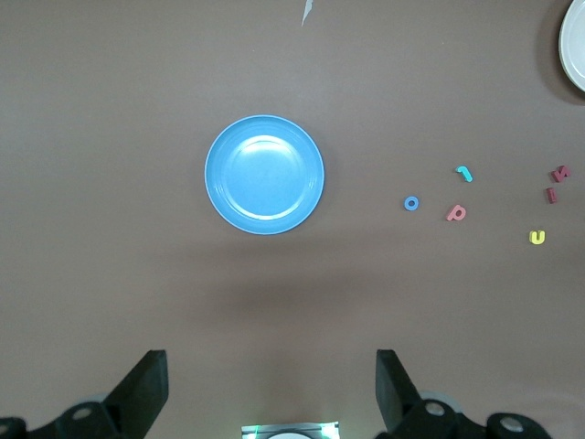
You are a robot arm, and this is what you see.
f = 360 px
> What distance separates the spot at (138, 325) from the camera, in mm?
658 mm
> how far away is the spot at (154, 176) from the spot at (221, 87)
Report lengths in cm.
18.9 cm
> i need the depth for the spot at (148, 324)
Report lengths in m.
0.658 m
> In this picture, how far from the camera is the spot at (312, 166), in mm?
596 mm
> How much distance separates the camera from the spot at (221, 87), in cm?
58.3 cm
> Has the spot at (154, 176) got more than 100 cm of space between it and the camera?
No
